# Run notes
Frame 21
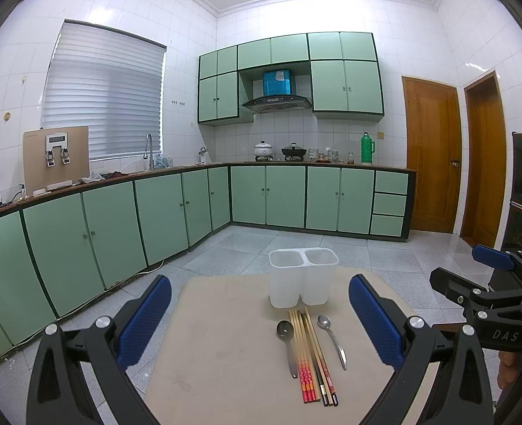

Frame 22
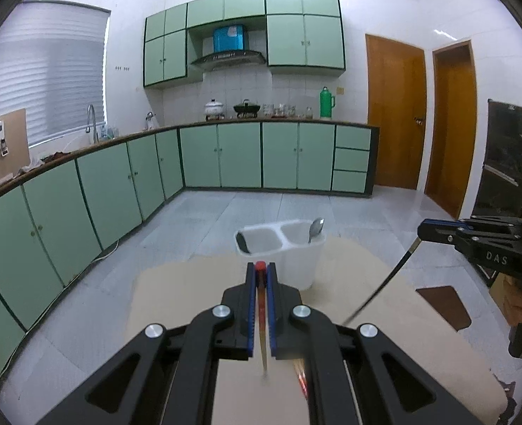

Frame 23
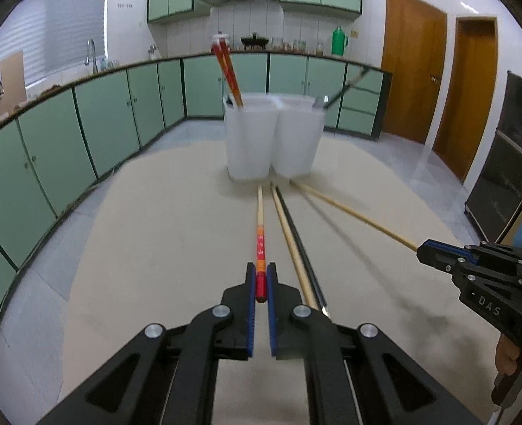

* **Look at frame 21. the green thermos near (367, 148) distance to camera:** 2.0 m
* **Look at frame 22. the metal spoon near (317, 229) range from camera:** 0.4 m
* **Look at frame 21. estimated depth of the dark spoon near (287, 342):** 0.4 m
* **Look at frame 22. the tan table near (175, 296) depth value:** 0.4 m
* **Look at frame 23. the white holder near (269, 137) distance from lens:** 0.3 m
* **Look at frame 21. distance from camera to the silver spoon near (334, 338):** 0.4 m
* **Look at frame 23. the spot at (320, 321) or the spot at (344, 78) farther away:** The spot at (344, 78)
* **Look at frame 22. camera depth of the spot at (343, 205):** 2.0 m
